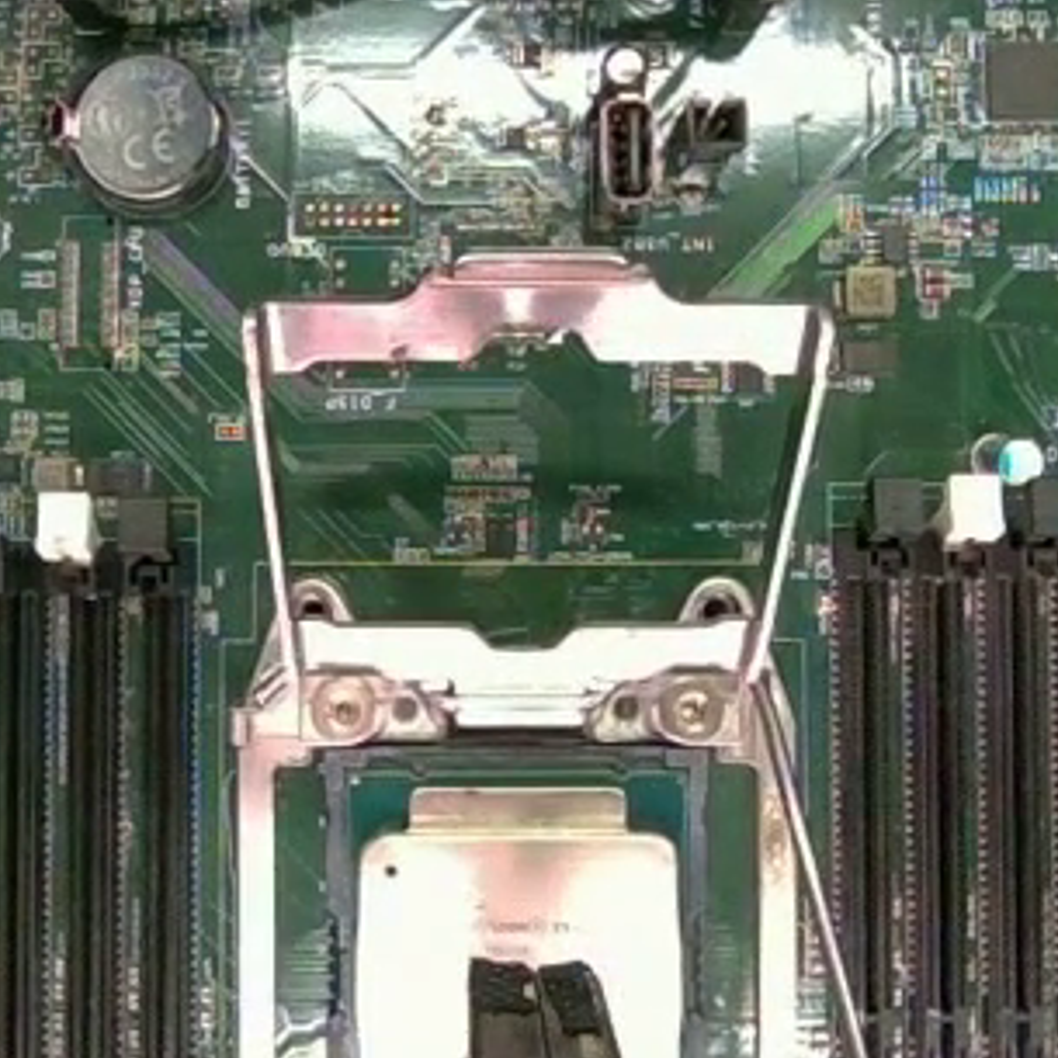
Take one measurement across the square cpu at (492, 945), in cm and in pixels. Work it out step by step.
True size: about 4.3 cm
Edges: (355, 945), (681, 945)
Size in pixels = 681 - 355 = 326 px
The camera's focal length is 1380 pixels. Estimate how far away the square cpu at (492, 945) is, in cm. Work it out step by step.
Depth = focal length * true size / size in pixels = 1380 * 4.3 / 326 = 18.2 cm
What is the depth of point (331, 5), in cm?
19.3
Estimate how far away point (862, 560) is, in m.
0.19
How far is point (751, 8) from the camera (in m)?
0.19
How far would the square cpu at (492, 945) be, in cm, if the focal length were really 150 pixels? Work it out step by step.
Depth = focal length * true size / size in pixels = 150 * 4.3 / 326 = 2.0 cm
